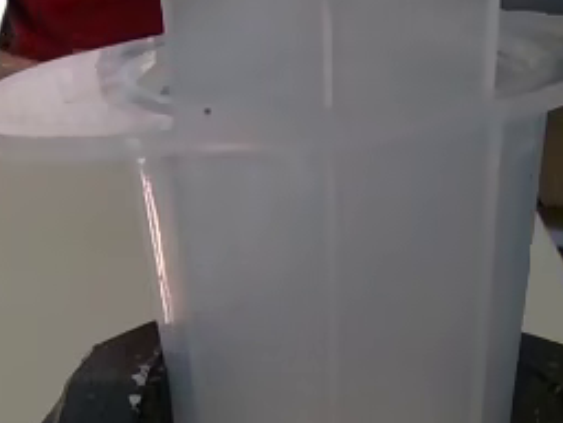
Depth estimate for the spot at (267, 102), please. 7.6 centimetres
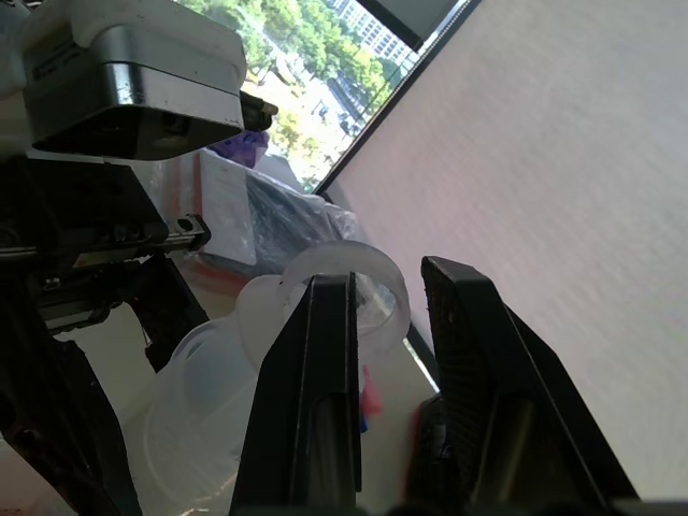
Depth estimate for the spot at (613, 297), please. 65.0 centimetres
